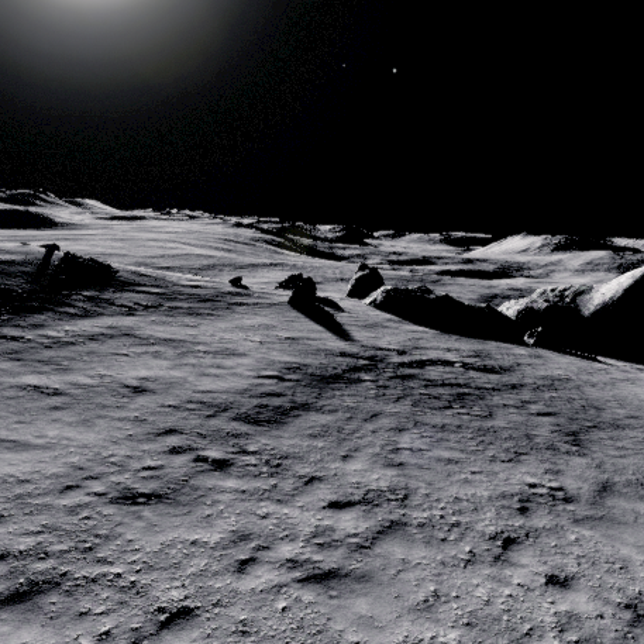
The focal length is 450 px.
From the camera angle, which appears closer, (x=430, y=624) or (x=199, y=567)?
(x=430, y=624)

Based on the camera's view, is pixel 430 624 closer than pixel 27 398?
Yes

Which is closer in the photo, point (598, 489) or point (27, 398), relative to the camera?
point (598, 489)

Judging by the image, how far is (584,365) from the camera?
2106cm

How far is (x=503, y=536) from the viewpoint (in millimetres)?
8394

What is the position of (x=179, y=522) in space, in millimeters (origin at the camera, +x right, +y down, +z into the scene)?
(-2553, 3642, 8263)

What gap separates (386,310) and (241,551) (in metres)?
24.4

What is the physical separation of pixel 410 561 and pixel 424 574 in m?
0.33

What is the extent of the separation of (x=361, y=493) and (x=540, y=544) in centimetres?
357

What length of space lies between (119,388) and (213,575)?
8564 mm

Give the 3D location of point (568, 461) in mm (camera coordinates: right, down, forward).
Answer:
(6562, 3733, 11514)

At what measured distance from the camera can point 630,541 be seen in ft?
27.7

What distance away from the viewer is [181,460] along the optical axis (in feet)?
34.0

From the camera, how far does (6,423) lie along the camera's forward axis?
11.5 m

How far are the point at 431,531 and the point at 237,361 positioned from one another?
34.8 ft

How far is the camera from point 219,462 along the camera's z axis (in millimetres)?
10354

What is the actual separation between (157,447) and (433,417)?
7.82 m

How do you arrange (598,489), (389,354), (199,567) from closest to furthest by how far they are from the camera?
(199,567) → (598,489) → (389,354)

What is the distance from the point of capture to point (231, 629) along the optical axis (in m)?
6.14

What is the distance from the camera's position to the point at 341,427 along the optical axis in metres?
12.6

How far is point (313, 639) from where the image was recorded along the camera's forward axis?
6.04 m

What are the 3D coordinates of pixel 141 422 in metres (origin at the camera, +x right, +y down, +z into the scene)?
(-4.68, 2.65, 12.06)

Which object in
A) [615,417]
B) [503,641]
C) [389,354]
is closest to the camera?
[503,641]
